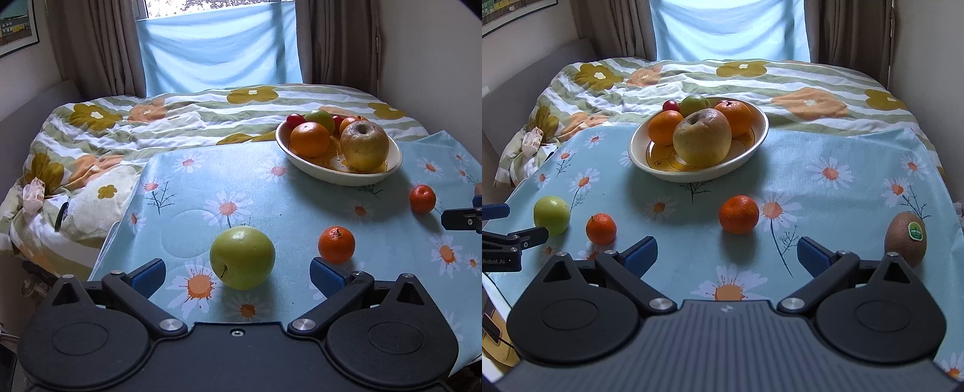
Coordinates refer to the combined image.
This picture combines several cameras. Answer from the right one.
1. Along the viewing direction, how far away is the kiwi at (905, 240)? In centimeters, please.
15.4
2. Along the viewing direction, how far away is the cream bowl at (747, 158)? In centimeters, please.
26.0
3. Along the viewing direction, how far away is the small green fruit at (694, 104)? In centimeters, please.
33.2
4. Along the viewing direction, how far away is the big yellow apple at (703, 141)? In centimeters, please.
24.6
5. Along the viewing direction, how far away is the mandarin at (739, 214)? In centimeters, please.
20.9
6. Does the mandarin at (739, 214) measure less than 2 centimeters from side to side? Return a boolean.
false
